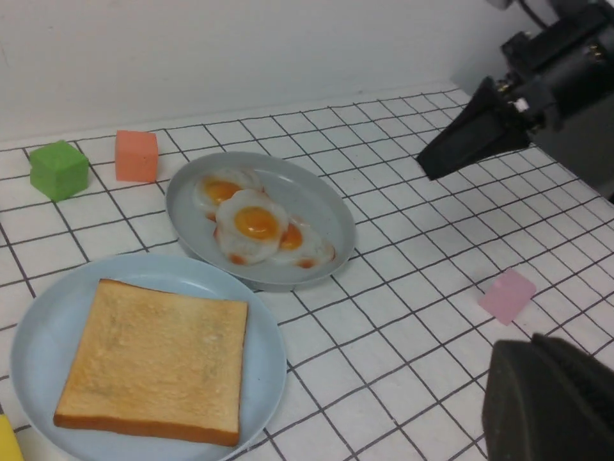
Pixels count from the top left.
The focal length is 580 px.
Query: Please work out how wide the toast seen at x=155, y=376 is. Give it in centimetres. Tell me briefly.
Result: About 11.7cm.
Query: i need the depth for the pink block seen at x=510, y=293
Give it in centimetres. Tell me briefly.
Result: Estimated at 59.8cm.
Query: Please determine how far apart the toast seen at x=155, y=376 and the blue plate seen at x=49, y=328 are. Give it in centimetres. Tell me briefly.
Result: Just about 9.4cm.
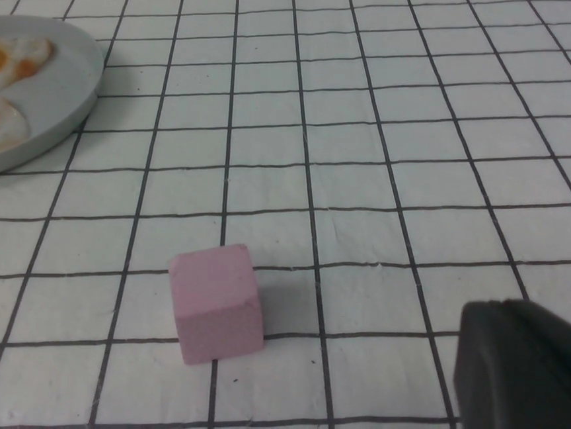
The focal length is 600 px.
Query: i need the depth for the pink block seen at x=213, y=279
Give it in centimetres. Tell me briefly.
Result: Estimated at 24.6cm.
